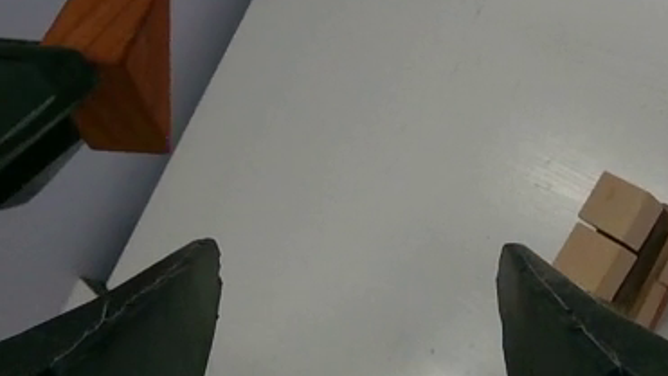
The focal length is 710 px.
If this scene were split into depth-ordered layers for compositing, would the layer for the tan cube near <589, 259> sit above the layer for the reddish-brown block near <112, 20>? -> no
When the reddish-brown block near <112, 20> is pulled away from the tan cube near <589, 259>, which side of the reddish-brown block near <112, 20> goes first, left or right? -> left
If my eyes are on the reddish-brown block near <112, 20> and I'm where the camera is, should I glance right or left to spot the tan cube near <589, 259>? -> right
